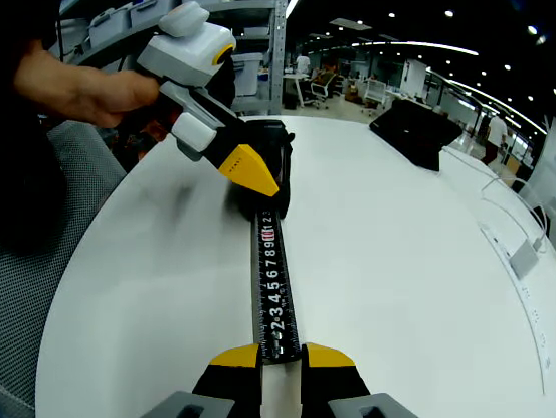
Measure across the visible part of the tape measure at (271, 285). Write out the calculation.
Real size: about 2.4 cm
Endpoints: (253, 289), (288, 283)
Size in pixels = sqrt((288 - 253)^2 + (289 - 283)^2) = 36 px
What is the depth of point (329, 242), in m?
0.197
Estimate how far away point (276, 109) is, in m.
0.918
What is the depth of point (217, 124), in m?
0.154
